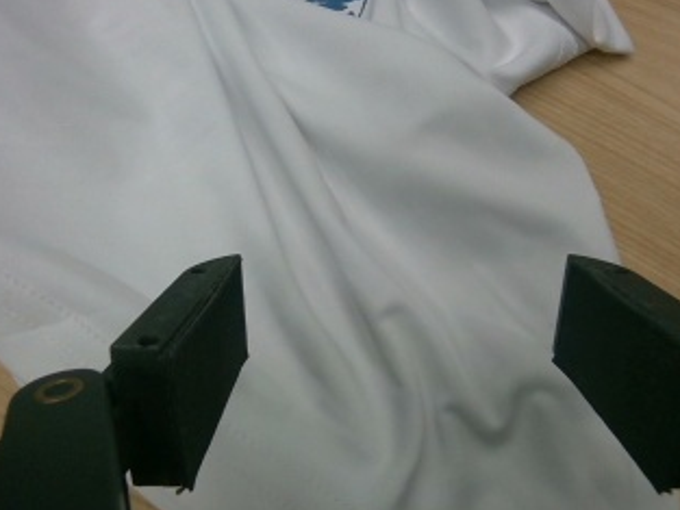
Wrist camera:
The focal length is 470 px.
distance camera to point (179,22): 17.4 cm
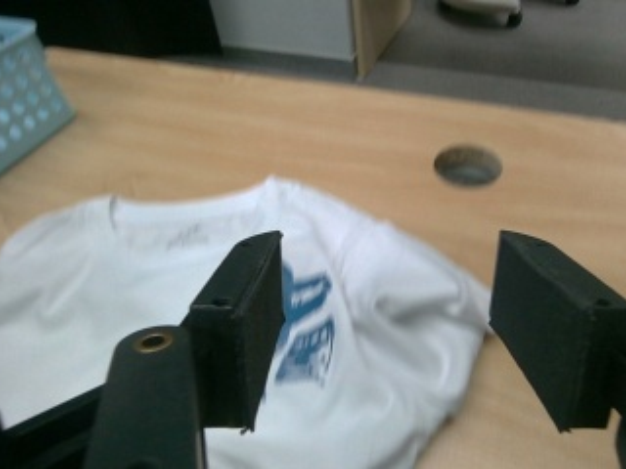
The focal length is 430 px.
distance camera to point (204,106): 41.1 cm
